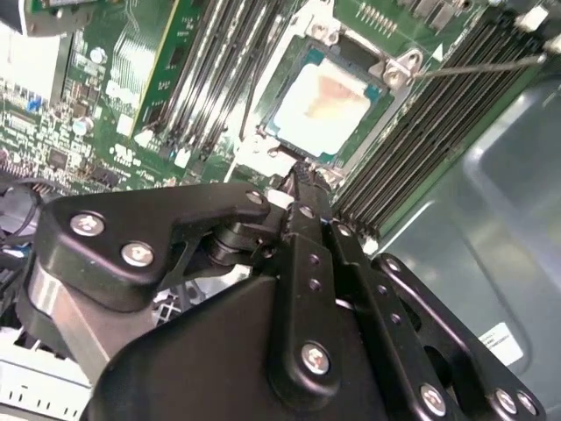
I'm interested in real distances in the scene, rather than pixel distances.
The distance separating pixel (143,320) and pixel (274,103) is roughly 15.3cm.
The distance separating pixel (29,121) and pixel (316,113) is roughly 17.6cm.
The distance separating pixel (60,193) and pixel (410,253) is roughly 24.2cm.
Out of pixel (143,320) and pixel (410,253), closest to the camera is pixel (143,320).
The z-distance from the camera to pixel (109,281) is 6.4cm.
